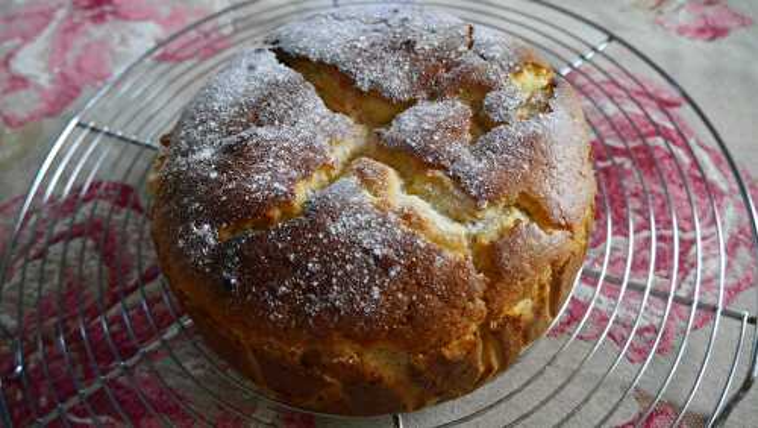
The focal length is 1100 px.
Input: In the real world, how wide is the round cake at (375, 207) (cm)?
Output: That'd be about 20.5 centimetres.
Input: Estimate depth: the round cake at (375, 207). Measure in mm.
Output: Approximately 499 millimetres.
